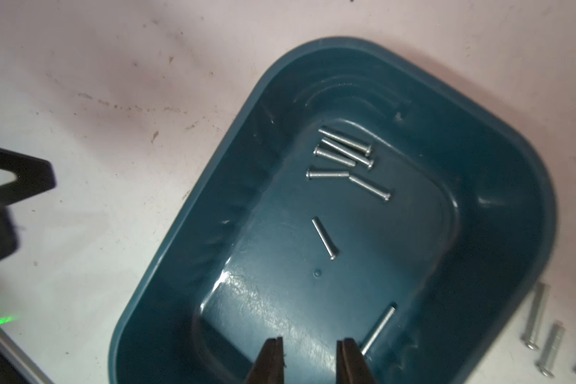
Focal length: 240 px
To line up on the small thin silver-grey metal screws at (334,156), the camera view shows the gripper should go up.
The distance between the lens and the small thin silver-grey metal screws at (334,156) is eighteen centimetres.
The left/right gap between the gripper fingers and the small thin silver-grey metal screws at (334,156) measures one centimetre to the right.
